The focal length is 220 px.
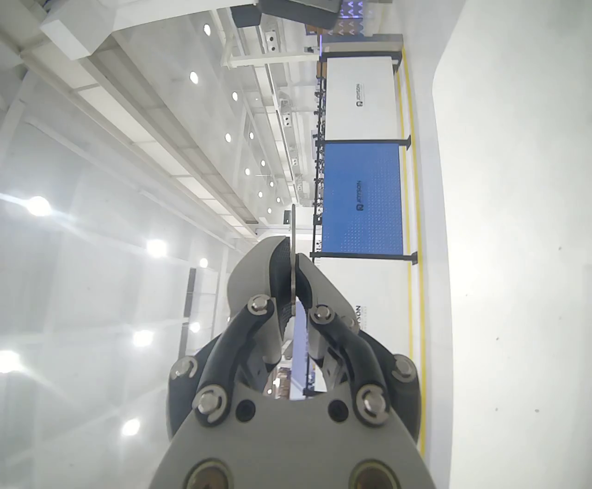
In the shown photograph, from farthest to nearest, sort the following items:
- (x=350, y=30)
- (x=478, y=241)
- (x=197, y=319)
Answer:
1. (x=197, y=319)
2. (x=350, y=30)
3. (x=478, y=241)

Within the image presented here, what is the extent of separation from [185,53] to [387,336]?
6323mm

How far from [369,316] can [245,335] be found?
2.543m

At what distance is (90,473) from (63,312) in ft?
9.466

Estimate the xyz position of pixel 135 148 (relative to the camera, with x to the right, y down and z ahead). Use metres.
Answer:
(-3.243, -2.189, 4.404)

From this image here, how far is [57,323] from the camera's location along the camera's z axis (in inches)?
121.45

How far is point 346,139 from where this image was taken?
9.130 feet

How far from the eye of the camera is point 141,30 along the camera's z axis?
354.1cm

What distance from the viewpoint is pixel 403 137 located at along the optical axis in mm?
2774

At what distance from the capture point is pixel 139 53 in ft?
12.010

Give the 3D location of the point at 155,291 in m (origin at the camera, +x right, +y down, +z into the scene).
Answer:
(-2.861, 0.768, 4.526)

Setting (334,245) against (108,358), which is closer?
(334,245)

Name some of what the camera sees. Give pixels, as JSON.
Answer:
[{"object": "key", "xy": [292, 232]}]

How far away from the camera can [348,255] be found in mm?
2568

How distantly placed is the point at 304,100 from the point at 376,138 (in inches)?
144.13

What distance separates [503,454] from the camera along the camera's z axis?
0.262 metres

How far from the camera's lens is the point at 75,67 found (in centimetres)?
319.6

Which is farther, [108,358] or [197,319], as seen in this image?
[197,319]
